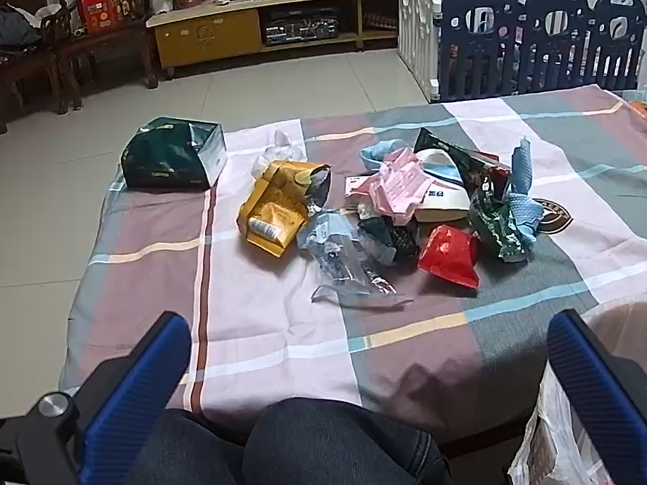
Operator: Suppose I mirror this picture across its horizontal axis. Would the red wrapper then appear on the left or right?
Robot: right
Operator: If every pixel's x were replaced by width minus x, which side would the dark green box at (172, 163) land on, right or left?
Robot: right
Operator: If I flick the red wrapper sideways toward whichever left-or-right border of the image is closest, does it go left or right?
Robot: right
